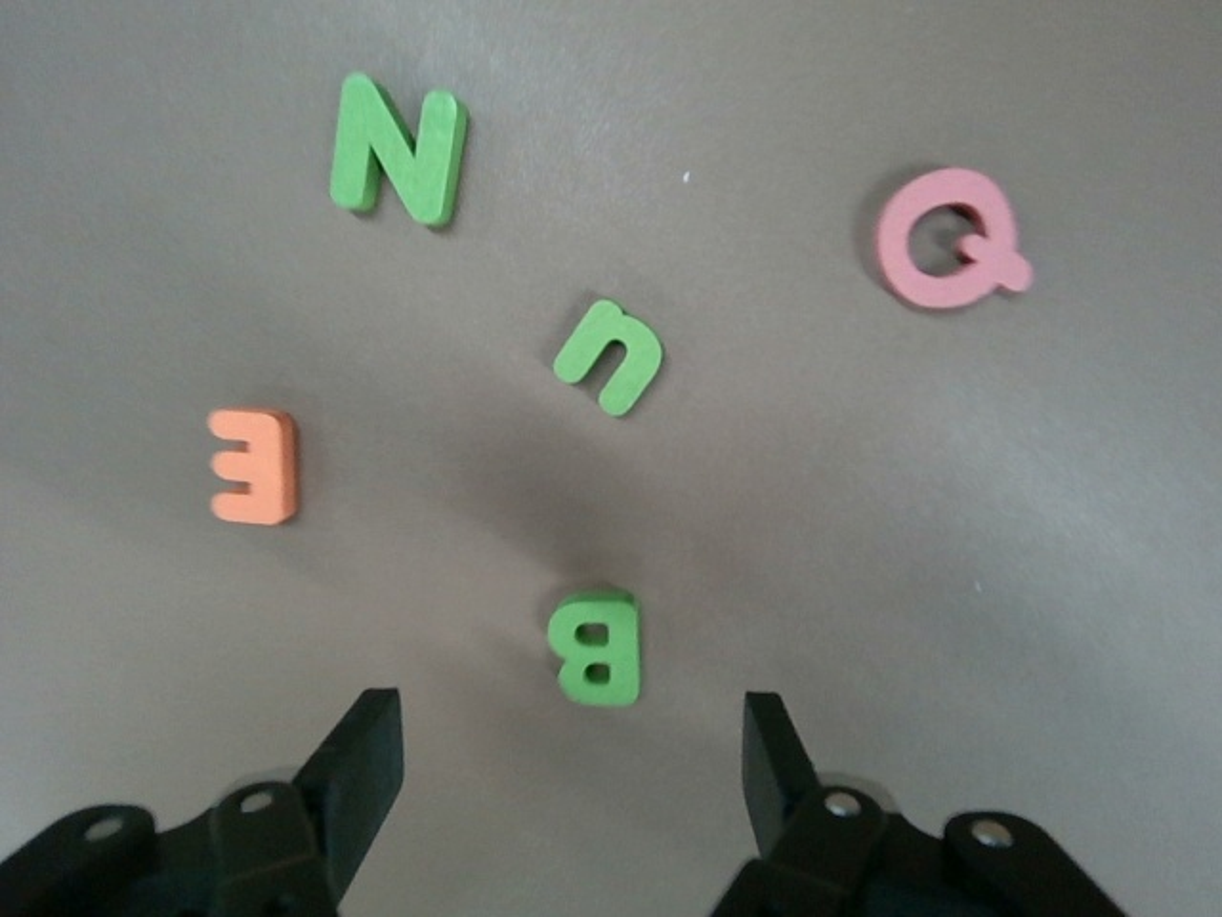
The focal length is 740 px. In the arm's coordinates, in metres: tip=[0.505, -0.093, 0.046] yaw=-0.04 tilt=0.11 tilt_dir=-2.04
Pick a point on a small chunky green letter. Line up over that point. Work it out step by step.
Small chunky green letter: pixel (596, 625)
Going straight down, the gripper lands at: (588, 656)
Error right in the image ~ 0.003 m
Error up in the image ~ 0.007 m
Image right, in the arm's axes = (cos(yaw), sin(yaw)) = (cos(-0.04), sin(-0.04)) = (0.999, -0.040)
Image up, in the arm's axes = (-sin(yaw), cos(yaw)) = (0.040, 0.999)
Move = error right * image right + error up * image up = 0.003 * (0.999, -0.040) + 0.007 * (0.040, 0.999) = (0.003, 0.007) m
New position = tip + move = (0.505, -0.093) + (0.003, 0.007) = (0.508, -0.086) m
Distance to move = sqrt(0.003**2 + 0.007**2) = 0.008 m
Already lined up (within 0.02 m)? 0.008 < 0.02, so yes
